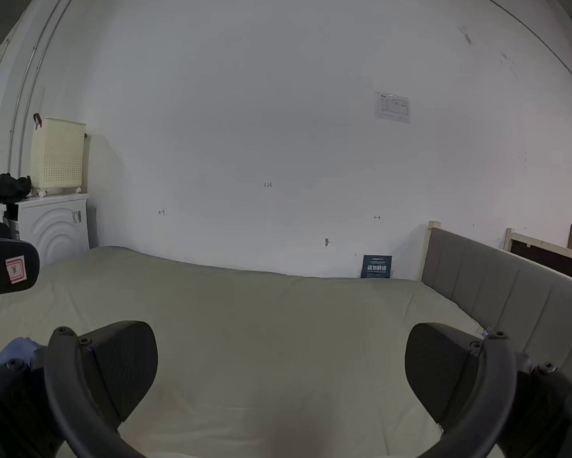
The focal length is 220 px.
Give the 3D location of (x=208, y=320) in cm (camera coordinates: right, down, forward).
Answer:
(-25.7, 31.0, 68.1)

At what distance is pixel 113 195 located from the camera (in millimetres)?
1207

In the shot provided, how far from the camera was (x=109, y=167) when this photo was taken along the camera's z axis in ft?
3.841

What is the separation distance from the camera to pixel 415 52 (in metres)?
0.955

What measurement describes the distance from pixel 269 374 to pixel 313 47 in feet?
4.908

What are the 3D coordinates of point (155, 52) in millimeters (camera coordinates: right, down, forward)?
(-877, -1158, 999)

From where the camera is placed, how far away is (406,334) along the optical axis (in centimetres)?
63.9

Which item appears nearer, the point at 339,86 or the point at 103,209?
the point at 339,86

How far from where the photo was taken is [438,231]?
1.018 metres

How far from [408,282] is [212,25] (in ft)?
6.365

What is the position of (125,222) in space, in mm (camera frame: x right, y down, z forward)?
(-1067, -29, 1235)

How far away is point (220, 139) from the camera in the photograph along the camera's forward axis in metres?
1.117

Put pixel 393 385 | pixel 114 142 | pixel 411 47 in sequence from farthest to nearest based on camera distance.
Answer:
1. pixel 114 142
2. pixel 411 47
3. pixel 393 385

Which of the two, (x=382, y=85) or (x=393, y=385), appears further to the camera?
(x=382, y=85)

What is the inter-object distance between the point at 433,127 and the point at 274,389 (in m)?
1.466

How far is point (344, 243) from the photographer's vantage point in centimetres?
120.3

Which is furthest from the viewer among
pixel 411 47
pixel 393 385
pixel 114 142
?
pixel 114 142

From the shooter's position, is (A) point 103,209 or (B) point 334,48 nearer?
(B) point 334,48

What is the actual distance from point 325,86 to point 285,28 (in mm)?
474

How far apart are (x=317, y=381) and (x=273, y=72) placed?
136.9 centimetres

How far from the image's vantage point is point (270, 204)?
1.176 meters

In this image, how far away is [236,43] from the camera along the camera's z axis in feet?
3.258

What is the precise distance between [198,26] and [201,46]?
20.2 cm
